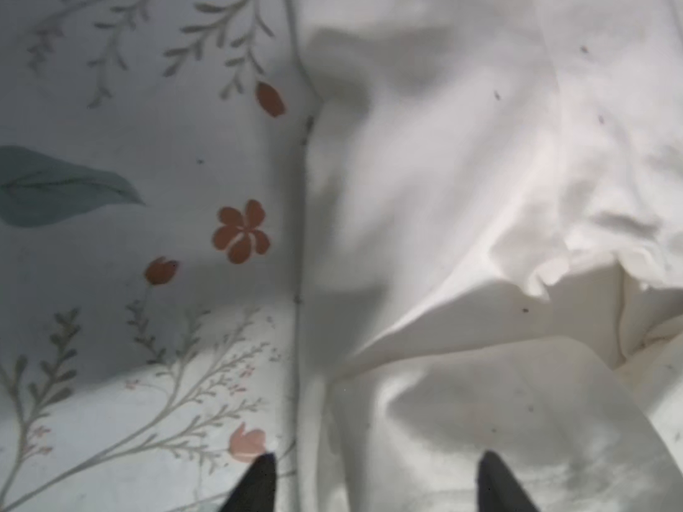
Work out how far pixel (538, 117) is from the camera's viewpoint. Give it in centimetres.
12.3
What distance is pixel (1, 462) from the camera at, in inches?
4.5
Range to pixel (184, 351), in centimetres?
12.3
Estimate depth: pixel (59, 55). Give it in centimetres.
10.6
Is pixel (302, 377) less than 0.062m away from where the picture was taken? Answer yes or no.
no
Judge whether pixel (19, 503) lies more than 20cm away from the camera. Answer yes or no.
no
